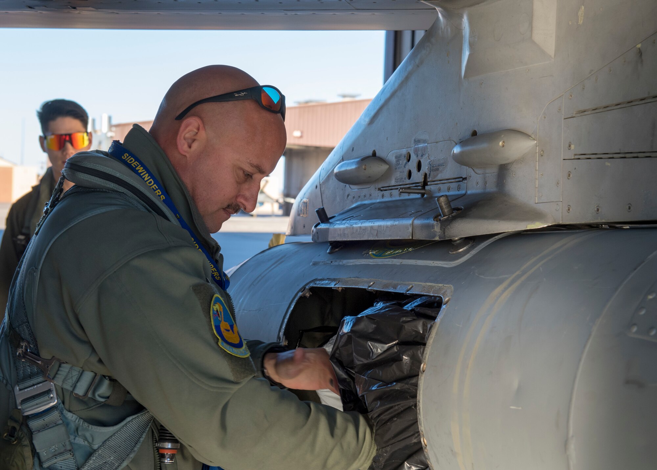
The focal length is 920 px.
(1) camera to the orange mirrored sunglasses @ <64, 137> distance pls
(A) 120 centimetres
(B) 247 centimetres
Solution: B
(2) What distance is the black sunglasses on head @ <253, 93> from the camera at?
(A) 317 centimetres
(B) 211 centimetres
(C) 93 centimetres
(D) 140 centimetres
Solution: D
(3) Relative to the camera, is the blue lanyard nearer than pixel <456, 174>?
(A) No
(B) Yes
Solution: B
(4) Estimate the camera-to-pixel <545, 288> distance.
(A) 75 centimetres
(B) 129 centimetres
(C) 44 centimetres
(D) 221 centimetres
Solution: B
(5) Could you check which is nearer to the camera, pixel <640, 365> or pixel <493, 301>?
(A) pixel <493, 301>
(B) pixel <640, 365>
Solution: B
